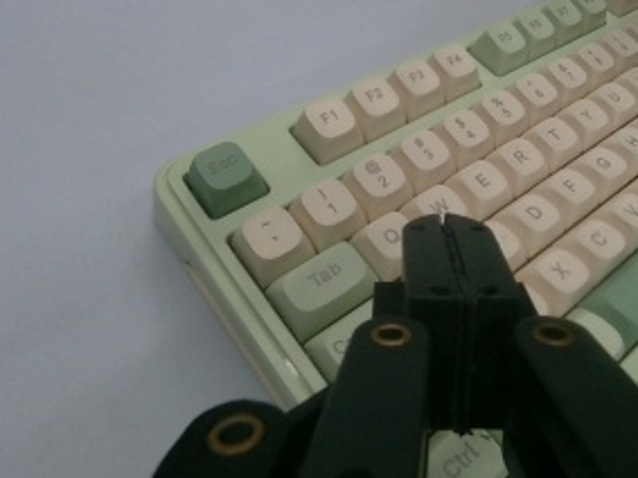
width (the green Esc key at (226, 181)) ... 1.8 cm
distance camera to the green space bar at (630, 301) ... 14.0 cm
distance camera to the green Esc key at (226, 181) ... 14.1 cm
